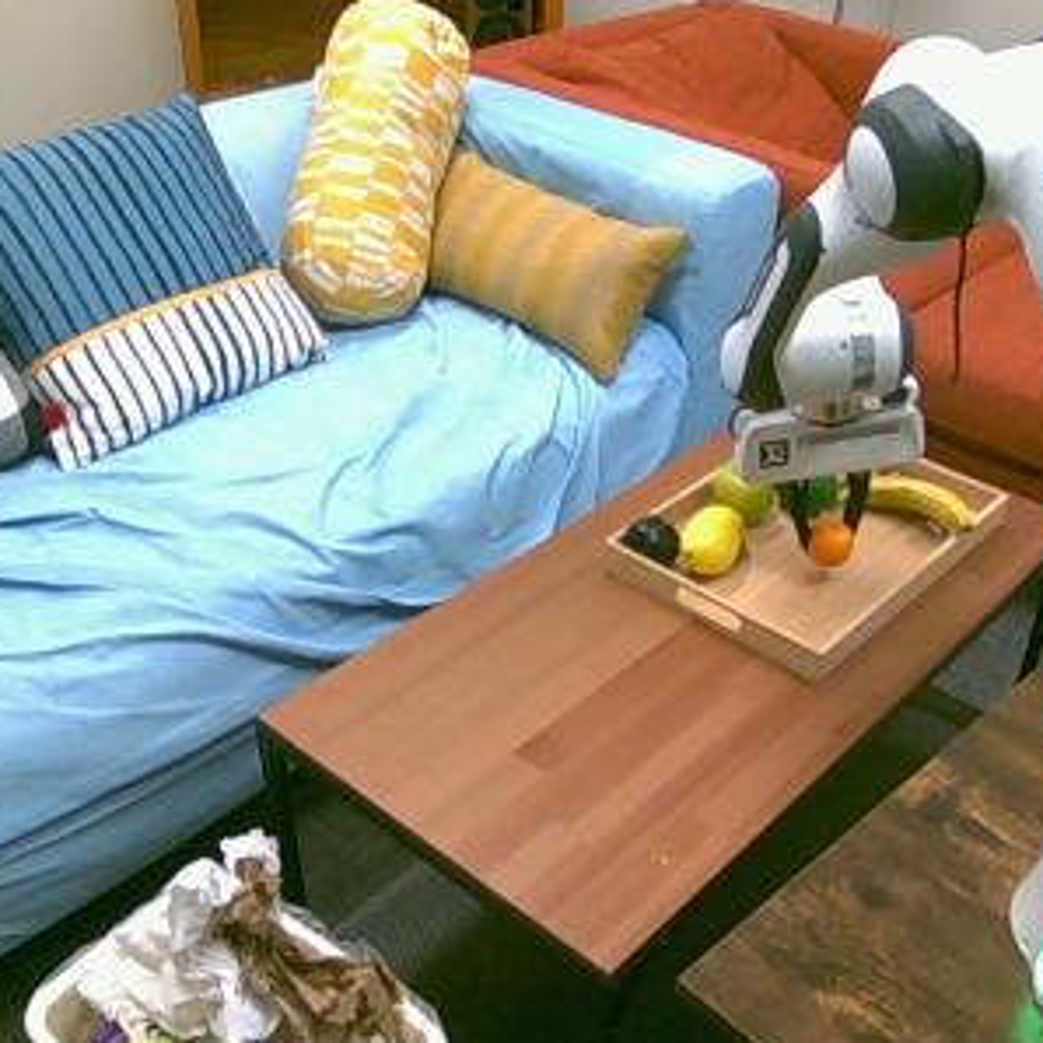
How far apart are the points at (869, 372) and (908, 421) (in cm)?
18.2
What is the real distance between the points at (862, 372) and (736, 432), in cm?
19.5
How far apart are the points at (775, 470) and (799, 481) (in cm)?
3.6
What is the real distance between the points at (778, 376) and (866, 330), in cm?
9.4
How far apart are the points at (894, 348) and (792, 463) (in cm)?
21.2
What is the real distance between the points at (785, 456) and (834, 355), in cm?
19.8
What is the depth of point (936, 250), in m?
1.10
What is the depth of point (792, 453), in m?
1.44
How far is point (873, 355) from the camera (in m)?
1.27
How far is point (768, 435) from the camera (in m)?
1.43
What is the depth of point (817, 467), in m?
1.45
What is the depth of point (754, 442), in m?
1.43
